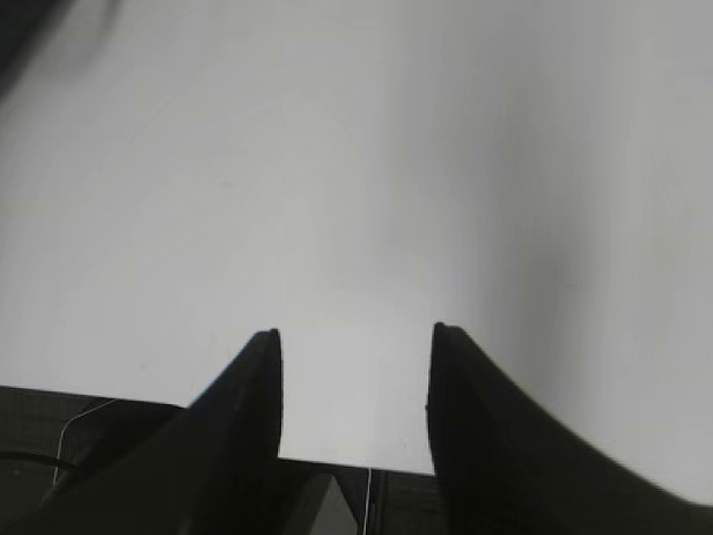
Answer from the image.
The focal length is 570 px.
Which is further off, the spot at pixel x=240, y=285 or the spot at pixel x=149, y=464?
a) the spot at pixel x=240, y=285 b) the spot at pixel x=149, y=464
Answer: a) the spot at pixel x=240, y=285
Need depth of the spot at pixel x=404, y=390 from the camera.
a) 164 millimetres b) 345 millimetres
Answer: b) 345 millimetres
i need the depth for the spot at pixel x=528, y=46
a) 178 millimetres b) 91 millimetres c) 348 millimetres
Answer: c) 348 millimetres
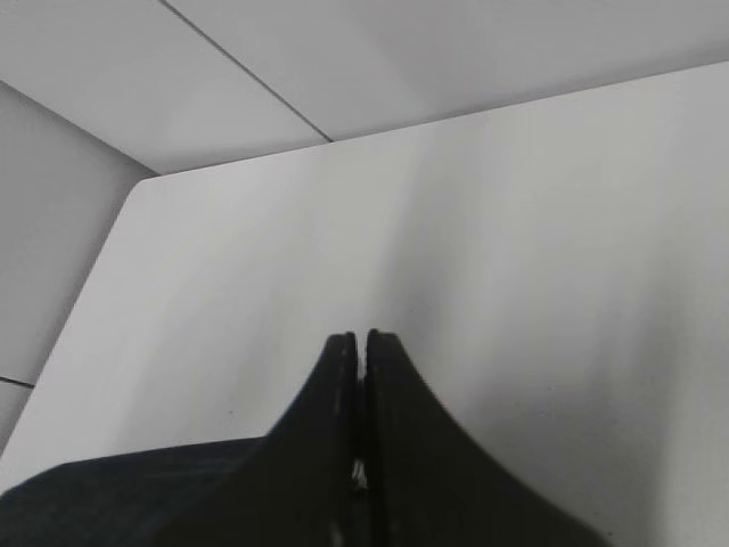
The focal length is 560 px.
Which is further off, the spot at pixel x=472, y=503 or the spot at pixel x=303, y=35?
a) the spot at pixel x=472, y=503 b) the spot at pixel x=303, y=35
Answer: b) the spot at pixel x=303, y=35
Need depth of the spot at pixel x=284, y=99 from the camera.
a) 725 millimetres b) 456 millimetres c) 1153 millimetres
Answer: b) 456 millimetres
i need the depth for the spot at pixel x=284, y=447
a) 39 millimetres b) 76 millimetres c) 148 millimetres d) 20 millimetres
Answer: b) 76 millimetres
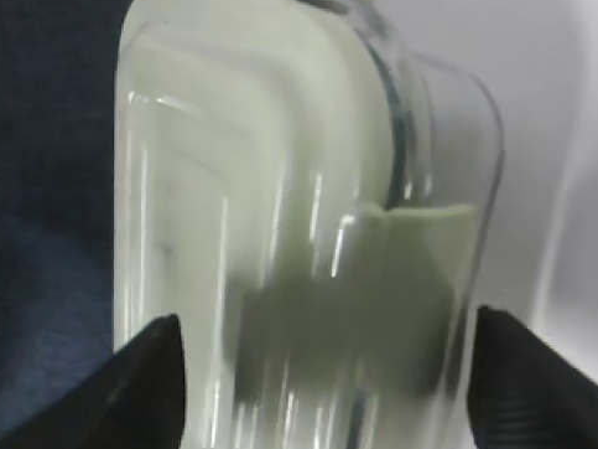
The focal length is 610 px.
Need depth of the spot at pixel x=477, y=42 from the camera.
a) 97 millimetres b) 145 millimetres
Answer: b) 145 millimetres
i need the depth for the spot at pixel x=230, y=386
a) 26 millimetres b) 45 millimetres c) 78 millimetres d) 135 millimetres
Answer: d) 135 millimetres
